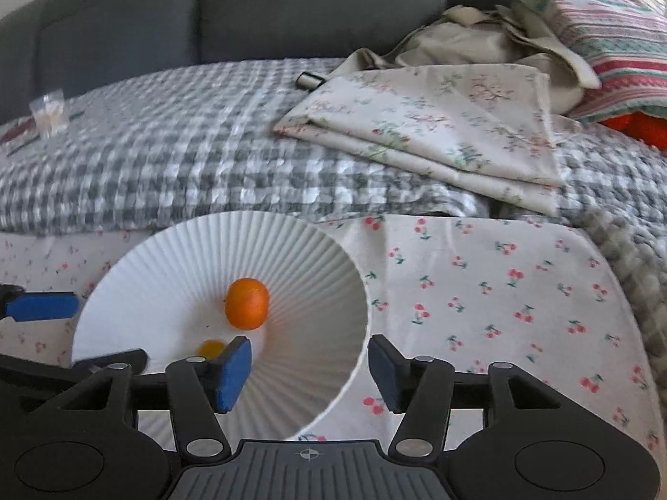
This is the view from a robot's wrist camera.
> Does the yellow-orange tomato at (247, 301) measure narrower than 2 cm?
no
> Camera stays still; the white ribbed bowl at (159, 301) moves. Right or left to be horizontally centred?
right
